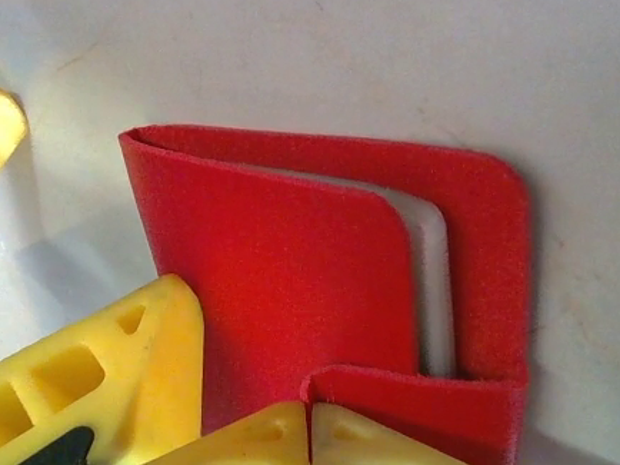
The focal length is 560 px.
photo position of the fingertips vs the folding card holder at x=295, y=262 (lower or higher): Lower.
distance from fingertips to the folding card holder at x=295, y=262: 3 centimetres.
